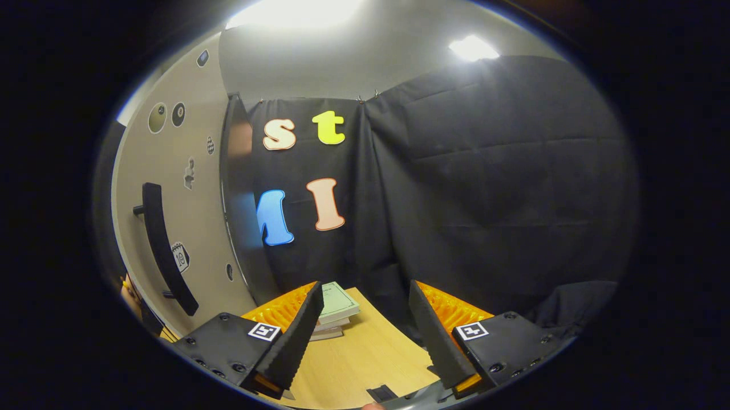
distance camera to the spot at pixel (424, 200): 0.78 meters
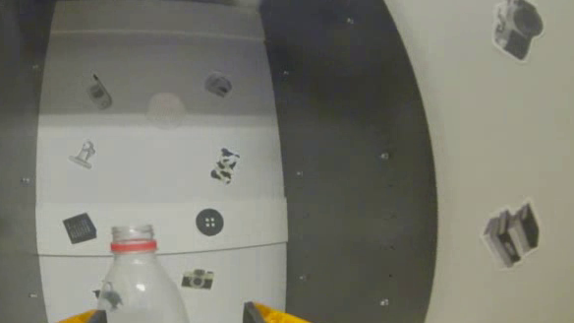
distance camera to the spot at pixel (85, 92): 0.39 meters
